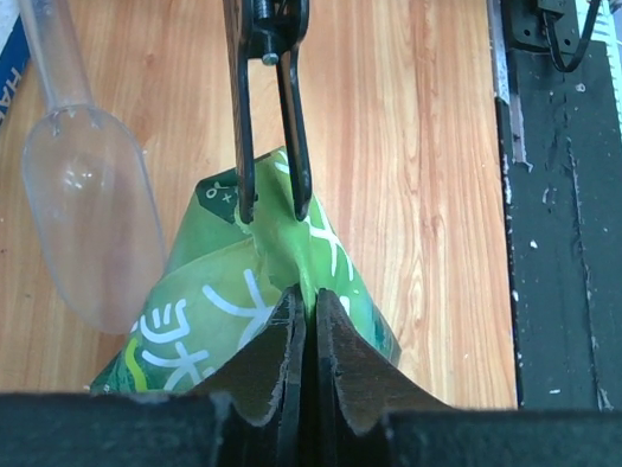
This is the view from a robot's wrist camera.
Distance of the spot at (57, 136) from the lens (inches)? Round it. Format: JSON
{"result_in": 11}
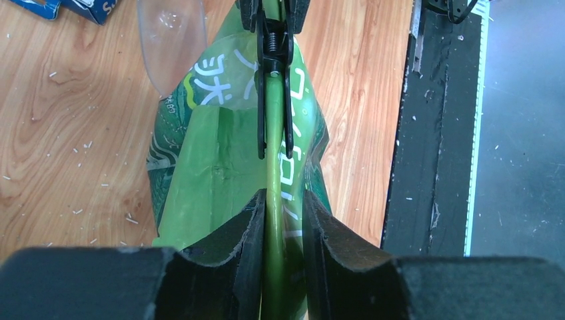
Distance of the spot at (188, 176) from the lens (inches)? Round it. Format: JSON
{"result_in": 6}
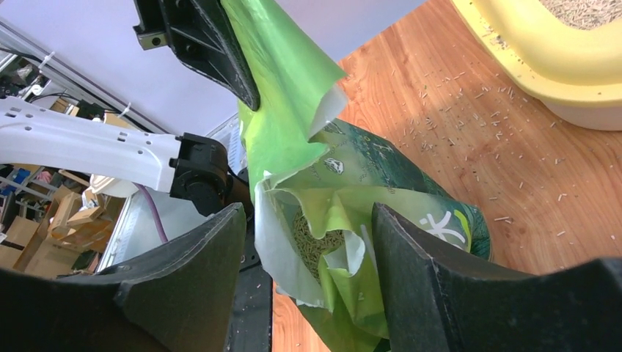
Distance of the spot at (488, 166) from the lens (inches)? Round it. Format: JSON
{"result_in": 12}
